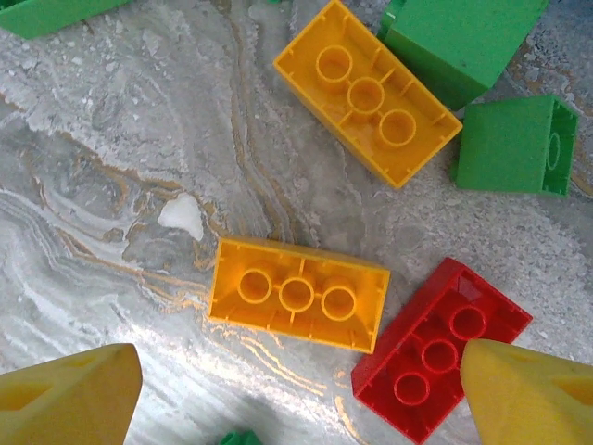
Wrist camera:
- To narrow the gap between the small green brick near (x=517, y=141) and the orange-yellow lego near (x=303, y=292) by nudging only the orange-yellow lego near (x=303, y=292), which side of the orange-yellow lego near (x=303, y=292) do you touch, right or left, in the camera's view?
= left
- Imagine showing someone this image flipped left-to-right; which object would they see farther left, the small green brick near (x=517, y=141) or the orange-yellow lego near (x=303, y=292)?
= the small green brick
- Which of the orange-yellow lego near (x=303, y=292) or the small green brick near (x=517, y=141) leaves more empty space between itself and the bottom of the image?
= the small green brick
